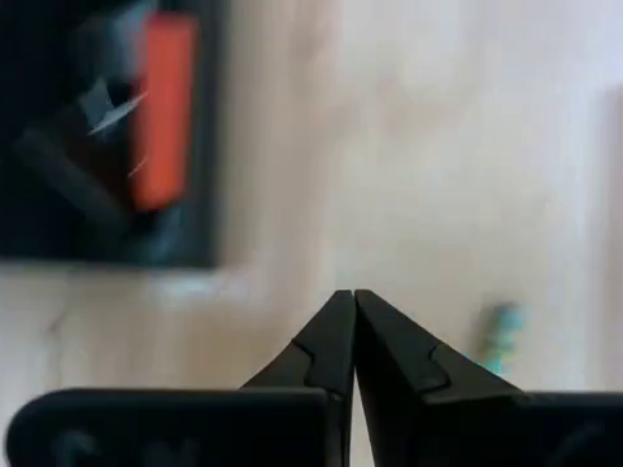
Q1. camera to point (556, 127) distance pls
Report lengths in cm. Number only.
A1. 12.9

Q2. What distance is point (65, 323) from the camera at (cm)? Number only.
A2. 12.8

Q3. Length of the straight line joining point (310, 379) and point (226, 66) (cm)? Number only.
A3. 10.7

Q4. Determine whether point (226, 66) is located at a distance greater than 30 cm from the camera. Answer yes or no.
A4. no

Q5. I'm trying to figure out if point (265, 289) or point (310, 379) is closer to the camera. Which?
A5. point (310, 379)

